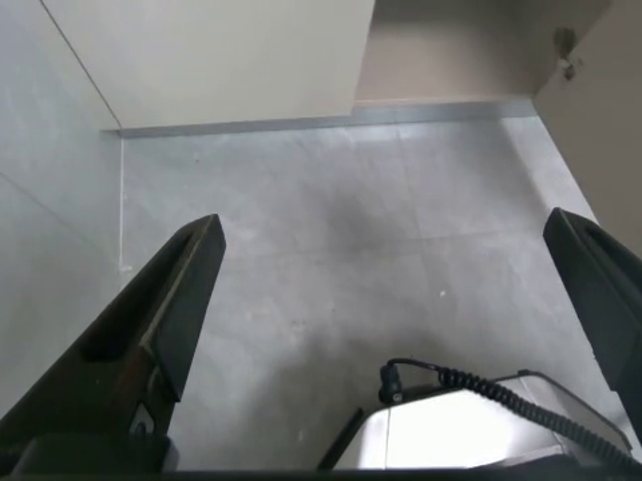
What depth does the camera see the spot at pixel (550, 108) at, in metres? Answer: 0.794 m or so.
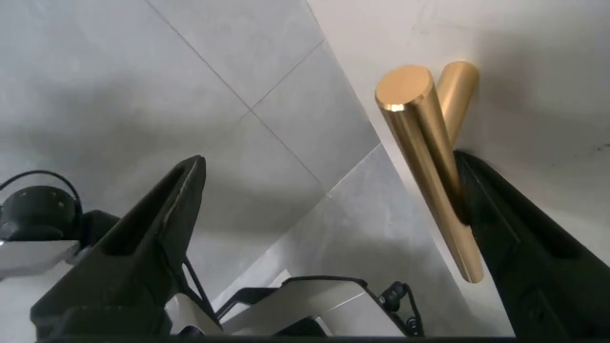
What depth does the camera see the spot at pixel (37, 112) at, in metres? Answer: 0.484 m or so.
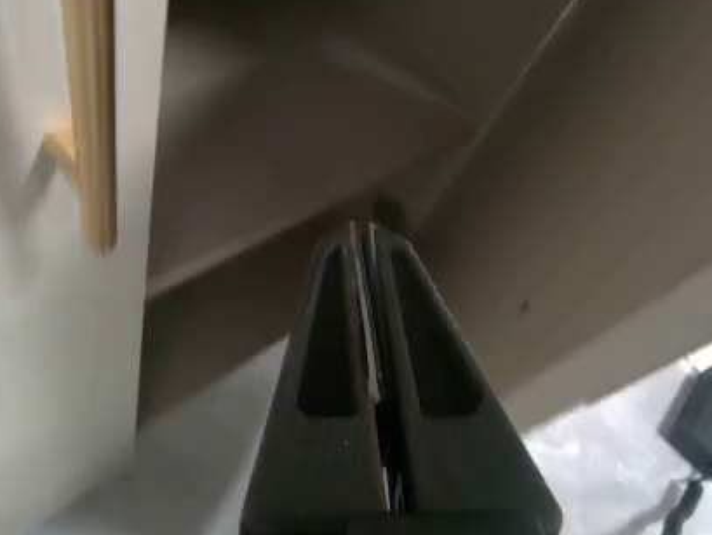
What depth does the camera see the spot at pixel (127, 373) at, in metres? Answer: 0.384 m or so.
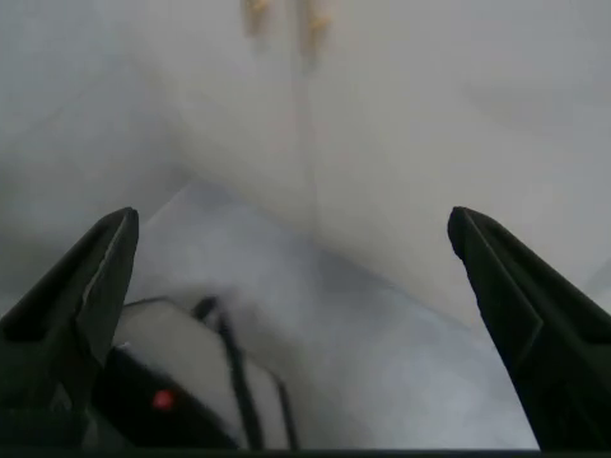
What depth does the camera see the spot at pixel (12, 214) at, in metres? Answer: 0.761 m or so.
